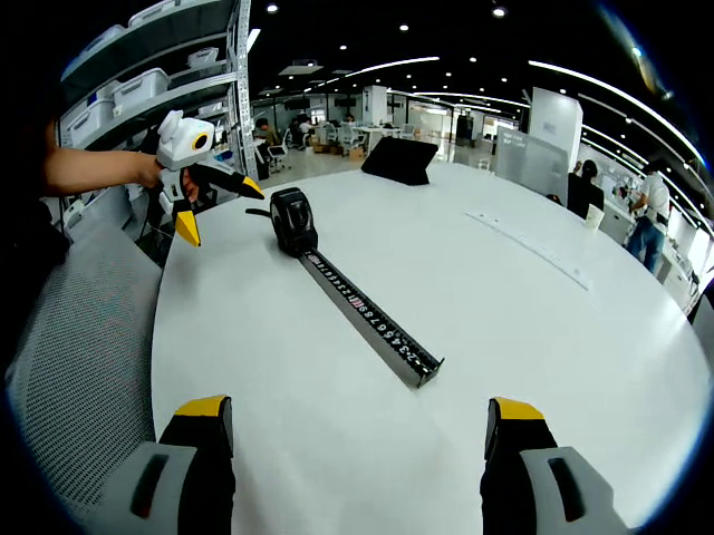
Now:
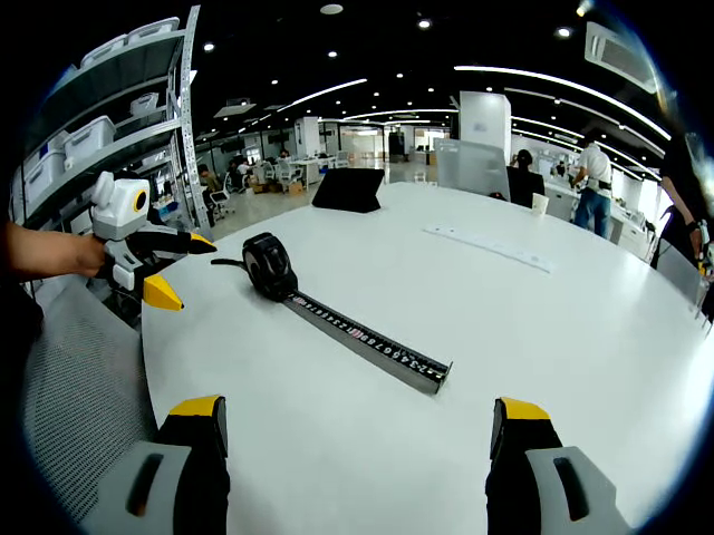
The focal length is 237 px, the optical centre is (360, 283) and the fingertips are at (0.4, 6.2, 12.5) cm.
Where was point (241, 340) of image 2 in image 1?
[248, 288]
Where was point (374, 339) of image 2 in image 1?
[372, 312]
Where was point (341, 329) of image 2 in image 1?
[344, 295]
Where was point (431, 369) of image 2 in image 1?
[419, 360]
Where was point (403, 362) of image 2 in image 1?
[393, 345]
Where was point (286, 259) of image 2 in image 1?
[308, 215]
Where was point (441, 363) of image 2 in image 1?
[432, 357]
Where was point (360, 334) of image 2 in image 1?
[360, 305]
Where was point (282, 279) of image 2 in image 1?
[302, 235]
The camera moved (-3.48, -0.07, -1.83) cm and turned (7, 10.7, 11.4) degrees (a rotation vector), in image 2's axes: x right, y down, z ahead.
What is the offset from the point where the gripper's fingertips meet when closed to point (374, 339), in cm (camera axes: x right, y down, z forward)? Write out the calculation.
Same point in image 1: (372, 312)
Lens distortion: small
Corrected for the turn = (372, 312) rotated by (-7, -10.7, -11.4) degrees = (336, 344)
Parallax in x = 336 − 374 = -38 px
Pixels from centre = 336 − 360 = -24 px
Depth = (focal length × move right − pixels from centre × move ahead) / parallax = (237 × (-3.48) − (-24) × (-1.83)) / (-38) = (-824.76 − 43.92) / (-38) = -868.68 / (-38) = 22.9 cm
Right of the camera = (x − centre x) × depth / focal length = (374 − 360) × 22.9 / 237 = 1.4 cm
Down from the camera = (y − centre y) × depth / focal length = (339 − 283) × 22.9 / 237 = 5.4 cm
From the fingertips = (right, down, depth) − fingertips = (1.4, 5.4, 22.9) − (0.4, 6.2, 12.5) = (1.0, -0.8, 10.4) cm
Would the fingertips close on that exact spot? no
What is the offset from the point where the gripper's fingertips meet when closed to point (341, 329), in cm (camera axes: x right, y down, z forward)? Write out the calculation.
Same point in image 1: (344, 295)
Lens distortion: small
Corrected for the turn = (344, 295) rotated by (-7, -10.7, -11.4) degrees = (304, 333)
Parallax in x = 304 − 341 = -37 px
Pixels from centre = 304 − 360 = -56 px
Depth = (focal length × move right − pixels from centre × move ahead) / parallax = (237 × (-3.48) − (-56) × (-1.83)) / (-37) = (-824.76 − 102.48) / (-37) = -927.24 / (-37) = 25.1 cm
Right of the camera = (x − centre x) × depth / focal length = (341 − 360) × 25.1 / 237 = -2.0 cm
Down from the camera = (y − centre y) × depth / focal length = (329 − 283) × 25.1 / 237 = 4.9 cm
From the fingertips = (right, down, depth) − fingertips = (-2.0, 4.9, 25.1) − (0.4, 6.2, 12.5) = (-2.4, -1.3, 12.6) cm
Would the fingertips close on that exact spot? no
